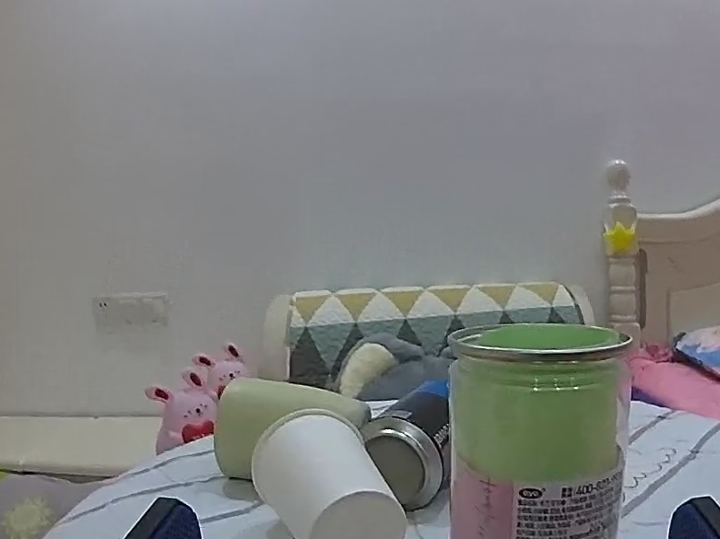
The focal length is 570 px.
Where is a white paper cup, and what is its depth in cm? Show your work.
Location: (317, 477)
Edge pixels: (282, 520), (376, 467)
Apparent span = sqrt((376 - 282)^2 + (520 - 467)^2) = 108 px
Actual span ≈ 5.7 cm
Depth = focal length * actual span / apparent span = 570 * 5.7 / 108 = 30.1 cm
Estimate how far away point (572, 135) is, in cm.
135.3
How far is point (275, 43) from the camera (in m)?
1.300
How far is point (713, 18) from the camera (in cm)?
129.9
